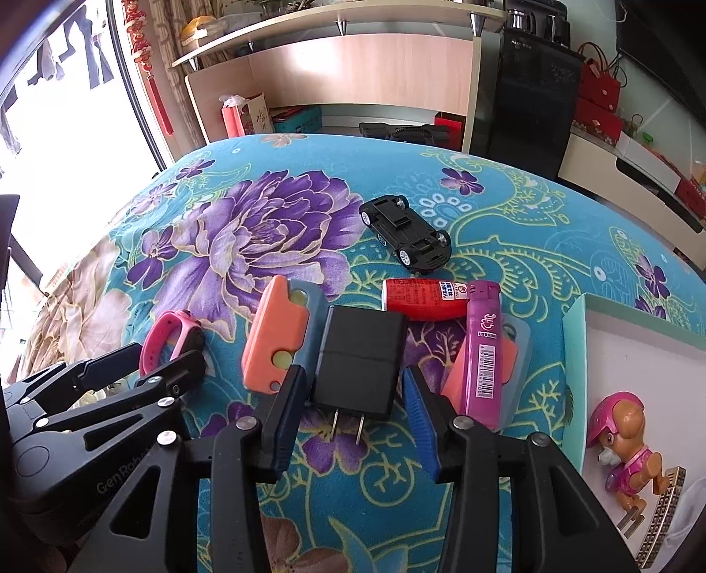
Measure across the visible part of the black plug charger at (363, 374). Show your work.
Physical size ≈ 3.7 cm
Endpoints: (316, 366), (396, 381)
Size in the image = √((396 − 316)² + (381 − 366)²) = 81 px
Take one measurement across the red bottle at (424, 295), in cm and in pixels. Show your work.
Physical size ≈ 2.5 cm
Endpoints: (423, 321), (426, 279)
Size in the image = √((426 − 423)² + (321 − 279)²) = 42 px
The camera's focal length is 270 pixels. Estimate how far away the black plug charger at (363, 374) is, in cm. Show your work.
Depth = focal length × physical size / size in the image = 270 × 3.7 / 81 = 12.3 cm
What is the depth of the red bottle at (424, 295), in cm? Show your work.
Depth = focal length × physical size / size in the image = 270 × 2.5 / 42 = 16.1 cm
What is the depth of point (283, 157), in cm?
29.6
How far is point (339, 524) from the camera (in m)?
0.097
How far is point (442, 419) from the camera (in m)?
0.080
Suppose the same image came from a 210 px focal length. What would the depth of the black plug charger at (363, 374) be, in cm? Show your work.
Depth = focal length × physical size / size in the image = 210 × 3.7 / 81 = 9.6 cm
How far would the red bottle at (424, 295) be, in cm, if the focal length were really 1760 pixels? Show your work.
Depth = focal length × physical size / size in the image = 1760 × 2.5 / 42 = 104.8 cm
